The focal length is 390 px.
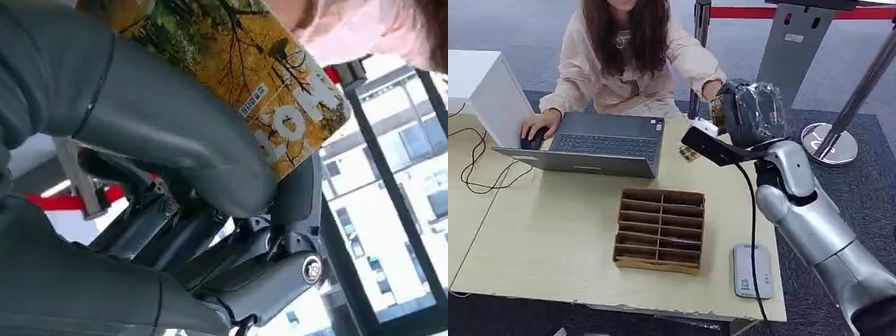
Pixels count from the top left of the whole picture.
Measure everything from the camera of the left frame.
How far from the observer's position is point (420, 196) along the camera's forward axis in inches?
120.75

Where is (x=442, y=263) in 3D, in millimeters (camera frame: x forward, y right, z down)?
(2910, 1796, 788)

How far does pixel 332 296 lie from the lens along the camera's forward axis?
3341mm

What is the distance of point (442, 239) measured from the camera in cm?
294.6

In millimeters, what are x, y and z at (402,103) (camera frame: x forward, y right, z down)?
(3235, 1561, -574)

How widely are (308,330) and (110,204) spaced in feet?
9.115

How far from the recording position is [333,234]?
130.92 inches

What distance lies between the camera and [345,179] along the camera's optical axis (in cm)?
334.5

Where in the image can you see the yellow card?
[235, 46]

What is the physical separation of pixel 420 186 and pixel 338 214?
0.740 m

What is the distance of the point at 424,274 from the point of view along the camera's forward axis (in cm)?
293.8

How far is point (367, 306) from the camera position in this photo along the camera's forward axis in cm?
310.8

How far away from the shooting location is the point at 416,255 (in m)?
2.973

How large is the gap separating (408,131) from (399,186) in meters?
0.494

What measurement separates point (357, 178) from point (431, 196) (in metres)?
0.640
